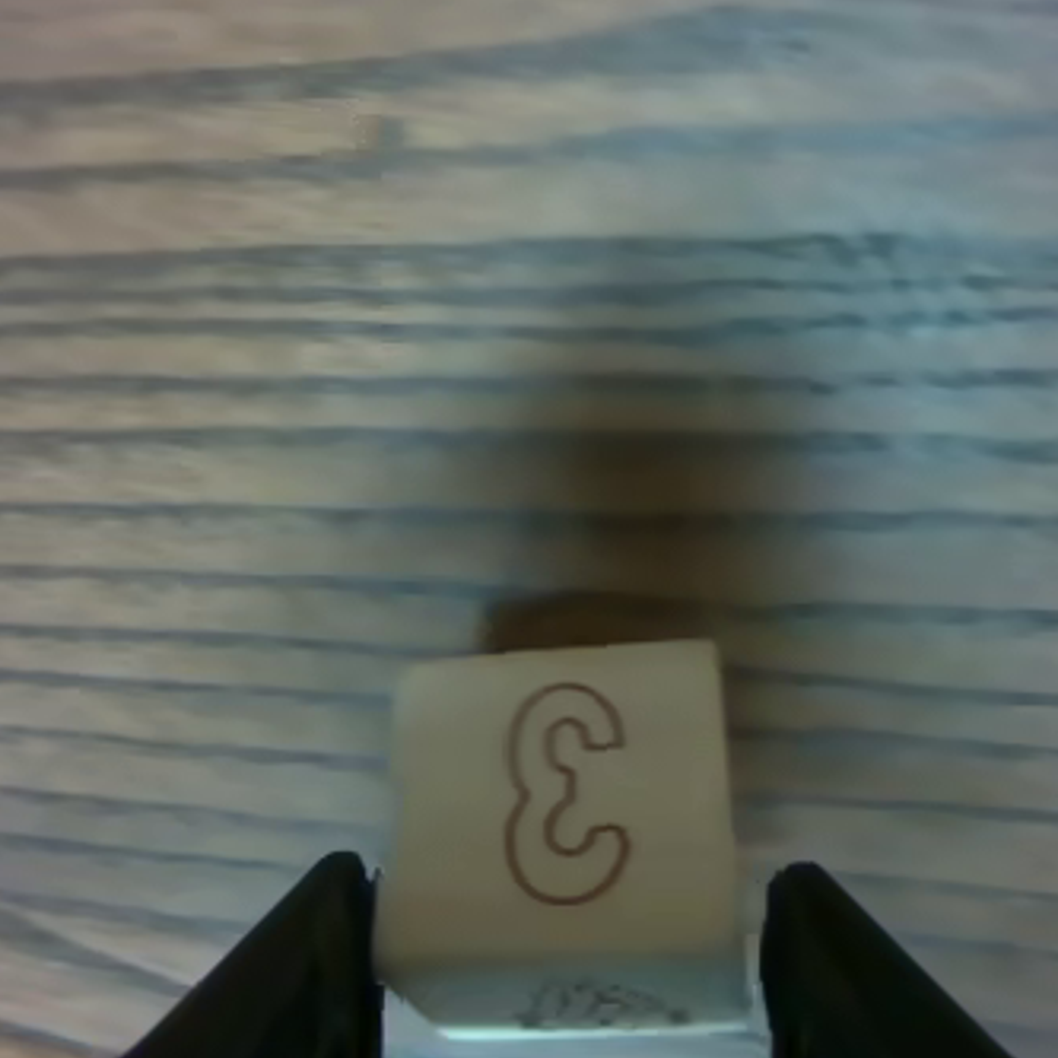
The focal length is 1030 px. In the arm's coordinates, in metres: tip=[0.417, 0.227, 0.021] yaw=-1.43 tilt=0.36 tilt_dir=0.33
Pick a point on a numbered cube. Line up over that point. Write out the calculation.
Numbered cube: pixel (557, 802)
Where the gripper would land: (595, 914)
Offset right in the picture ≈ -0.002 m
Offset up in the picture ≈ 0.014 m
Picture right, in the arm's axes = (cos(yaw), sin(yaw)) = (cos(-1.43), sin(-1.43)) = (0.140, -0.990)
Picture up, in the arm's axes = (-sin(yaw), cos(yaw)) = (0.990, 0.140)
Move = offset right × picture right + offset up × picture up = -0.002 × (0.140, -0.990) + 0.014 × (0.990, 0.140) = (0.014, 0.004) m
Goal = tip + move = (0.417, 0.227) + (0.014, 0.004) = (0.431, 0.231) m
Length of the move = √(0.014² + 0.004²) = 0.015 m
Lined up already (within 0.02 m)? 0.015 < 0.02, so yes
